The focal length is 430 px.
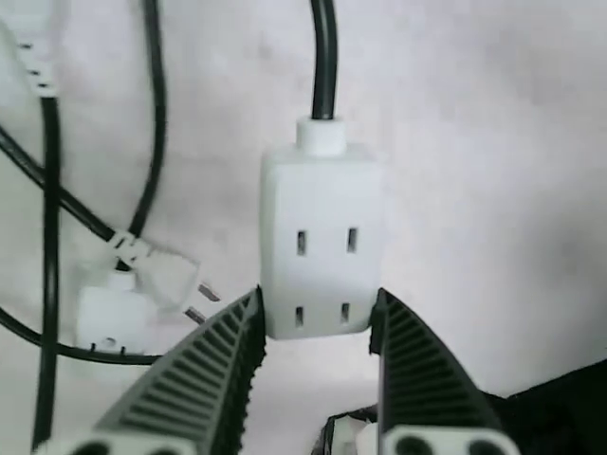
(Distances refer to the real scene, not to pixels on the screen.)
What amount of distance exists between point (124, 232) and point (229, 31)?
0.09 m

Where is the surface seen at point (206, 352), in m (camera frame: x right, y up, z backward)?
(-0.020, -0.029, -0.099)

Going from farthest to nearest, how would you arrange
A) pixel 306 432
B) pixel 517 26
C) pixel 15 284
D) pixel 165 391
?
pixel 306 432 > pixel 15 284 > pixel 517 26 > pixel 165 391

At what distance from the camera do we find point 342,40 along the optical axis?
0.13 meters

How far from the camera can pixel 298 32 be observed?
5.14 inches

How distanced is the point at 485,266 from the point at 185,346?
0.15 m

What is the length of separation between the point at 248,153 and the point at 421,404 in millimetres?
101

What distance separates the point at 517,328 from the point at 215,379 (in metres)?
0.20

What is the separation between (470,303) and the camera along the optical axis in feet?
0.72

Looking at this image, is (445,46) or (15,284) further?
(15,284)

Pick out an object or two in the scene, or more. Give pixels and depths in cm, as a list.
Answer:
- loose two-prong plug (166, 282): 17.9 cm
- smaller socket (108, 318): 18.0 cm
- white outlet socket (322, 238): 10.3 cm

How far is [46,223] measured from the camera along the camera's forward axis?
6.08 inches

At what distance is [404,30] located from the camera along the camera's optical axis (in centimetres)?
13.2

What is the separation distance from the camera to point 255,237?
0.18m

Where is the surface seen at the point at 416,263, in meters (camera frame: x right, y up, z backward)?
(0.056, -0.019, -0.197)

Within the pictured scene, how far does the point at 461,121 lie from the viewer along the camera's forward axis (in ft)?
0.50

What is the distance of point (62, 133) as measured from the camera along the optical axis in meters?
0.15

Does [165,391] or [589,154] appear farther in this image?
[589,154]
